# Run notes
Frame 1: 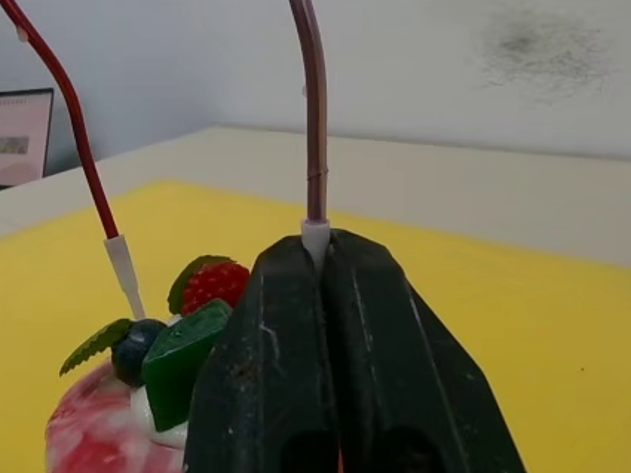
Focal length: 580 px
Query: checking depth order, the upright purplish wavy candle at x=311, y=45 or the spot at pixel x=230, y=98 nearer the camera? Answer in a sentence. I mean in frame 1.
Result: Of the upright purplish wavy candle at x=311, y=45 and the spot at pixel x=230, y=98, the one in front from the camera's view is the upright purplish wavy candle at x=311, y=45.
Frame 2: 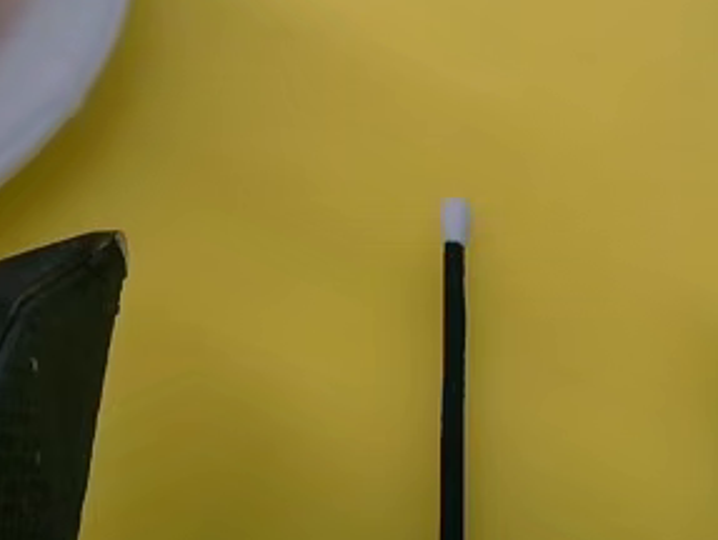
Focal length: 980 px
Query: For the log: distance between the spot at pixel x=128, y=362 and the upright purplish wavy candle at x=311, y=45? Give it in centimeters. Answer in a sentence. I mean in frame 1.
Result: The upright purplish wavy candle at x=311, y=45 lies at a distance from the spot at pixel x=128, y=362 of about 8 cm.
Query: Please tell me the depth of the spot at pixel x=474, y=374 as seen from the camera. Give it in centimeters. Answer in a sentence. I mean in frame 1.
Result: The camera sees the spot at pixel x=474, y=374 at a depth of 7 cm.
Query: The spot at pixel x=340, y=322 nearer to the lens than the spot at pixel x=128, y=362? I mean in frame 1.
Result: Yep.
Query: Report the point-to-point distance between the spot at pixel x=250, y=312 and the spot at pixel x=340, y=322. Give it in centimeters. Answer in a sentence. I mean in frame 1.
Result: The distance of the spot at pixel x=250, y=312 from the spot at pixel x=340, y=322 is about 1 cm.
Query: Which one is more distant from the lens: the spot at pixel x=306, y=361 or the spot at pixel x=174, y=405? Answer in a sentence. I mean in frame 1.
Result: Ranking the spot at pixel x=306, y=361 and the spot at pixel x=174, y=405 by depth, the farther comes out as the spot at pixel x=174, y=405.
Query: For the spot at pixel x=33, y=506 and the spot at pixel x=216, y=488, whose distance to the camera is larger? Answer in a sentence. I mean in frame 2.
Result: Seen from the camera, of the spot at pixel x=33, y=506 and the spot at pixel x=216, y=488 the further one is the spot at pixel x=216, y=488.
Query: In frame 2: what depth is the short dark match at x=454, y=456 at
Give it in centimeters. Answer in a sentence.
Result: The short dark match at x=454, y=456 has a depth from the camera of 12 cm.
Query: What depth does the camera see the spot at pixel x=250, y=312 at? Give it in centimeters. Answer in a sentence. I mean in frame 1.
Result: The spot at pixel x=250, y=312 has a depth from the camera of 7 cm.
